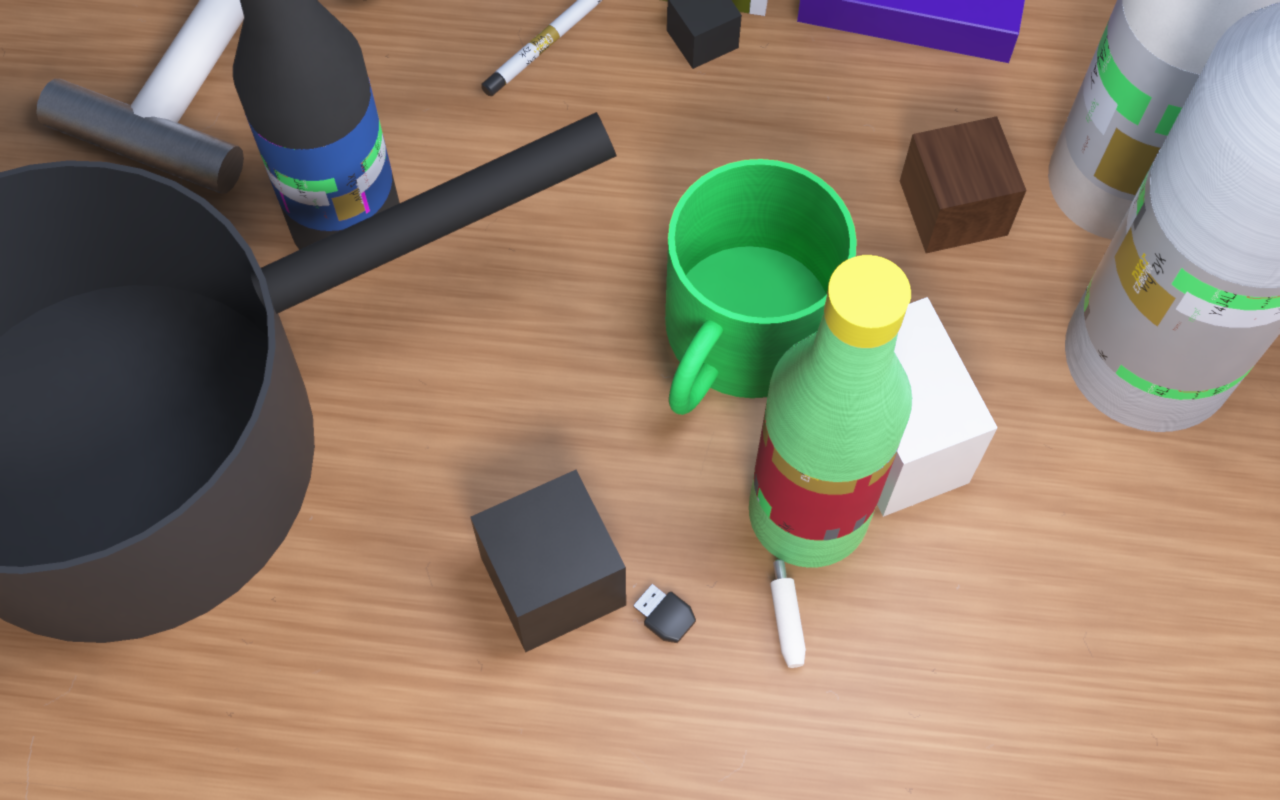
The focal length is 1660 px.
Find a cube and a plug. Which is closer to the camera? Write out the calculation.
Cube: at (703, 28), depth ~ 90.1 cm
Plug: at (787, 617), depth ~ 78.5 cm
Compare the depths: 78.5 < 90.1
Closer to the camera: plug
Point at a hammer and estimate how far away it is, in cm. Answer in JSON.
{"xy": [159, 106], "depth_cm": 88.7}
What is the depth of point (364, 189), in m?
0.818
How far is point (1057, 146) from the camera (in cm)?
88.1
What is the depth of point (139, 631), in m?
0.783
